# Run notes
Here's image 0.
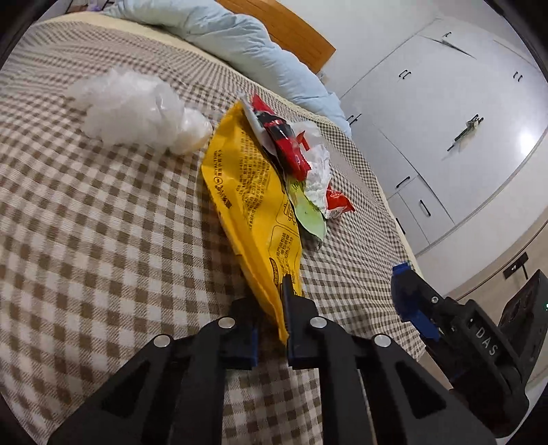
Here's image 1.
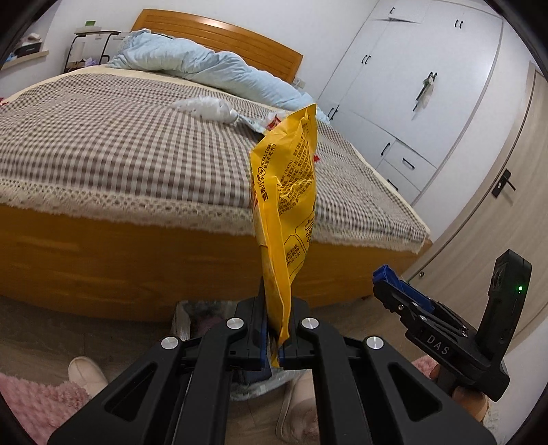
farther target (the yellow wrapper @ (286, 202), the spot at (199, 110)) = The spot at (199, 110).
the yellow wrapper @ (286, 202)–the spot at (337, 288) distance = 22.3 inches.
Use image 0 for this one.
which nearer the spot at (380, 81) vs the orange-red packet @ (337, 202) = The orange-red packet @ (337, 202).
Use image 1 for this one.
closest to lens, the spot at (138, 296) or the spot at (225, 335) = The spot at (225, 335).
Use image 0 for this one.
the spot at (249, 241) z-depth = 4.4 inches.
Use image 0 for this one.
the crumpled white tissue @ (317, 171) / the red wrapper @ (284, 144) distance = 3.1 inches.
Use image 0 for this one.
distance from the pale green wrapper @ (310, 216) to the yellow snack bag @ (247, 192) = 3.5 inches.
